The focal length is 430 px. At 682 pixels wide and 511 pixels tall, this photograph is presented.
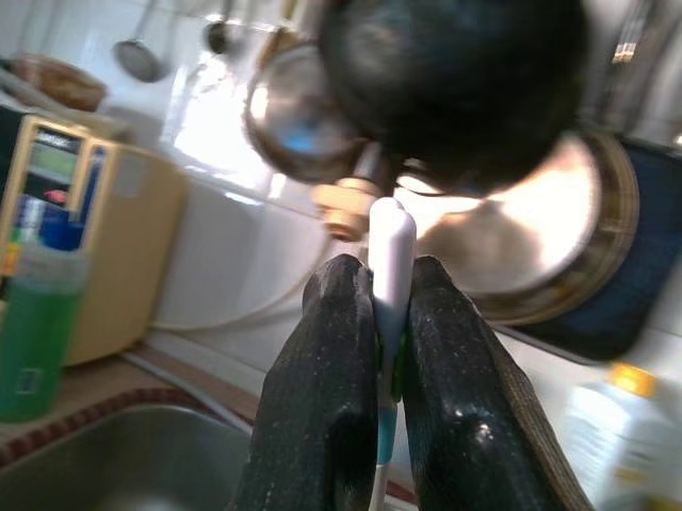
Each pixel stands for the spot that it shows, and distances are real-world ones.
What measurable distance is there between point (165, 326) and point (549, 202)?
0.56 m

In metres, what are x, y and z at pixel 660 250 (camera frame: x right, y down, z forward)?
(0.357, 0.003, 0.473)

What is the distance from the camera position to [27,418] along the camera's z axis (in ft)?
1.39

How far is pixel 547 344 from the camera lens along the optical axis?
52.7cm

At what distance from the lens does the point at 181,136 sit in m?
0.66

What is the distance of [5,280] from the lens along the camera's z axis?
0.51 meters

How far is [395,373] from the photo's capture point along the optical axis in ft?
0.27

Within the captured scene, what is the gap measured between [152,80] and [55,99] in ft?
0.49

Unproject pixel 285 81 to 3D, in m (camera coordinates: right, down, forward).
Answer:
(-0.063, -0.193, 0.493)

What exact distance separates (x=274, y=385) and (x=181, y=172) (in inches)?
25.79

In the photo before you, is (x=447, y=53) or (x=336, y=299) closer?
(x=336, y=299)

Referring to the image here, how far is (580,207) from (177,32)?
625mm

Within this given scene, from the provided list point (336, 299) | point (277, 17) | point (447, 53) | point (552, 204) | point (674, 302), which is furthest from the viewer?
point (277, 17)

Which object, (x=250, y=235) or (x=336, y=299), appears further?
(x=250, y=235)

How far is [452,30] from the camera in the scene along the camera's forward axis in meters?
0.38

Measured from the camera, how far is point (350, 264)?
0.289ft

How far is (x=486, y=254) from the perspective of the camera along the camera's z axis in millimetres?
484
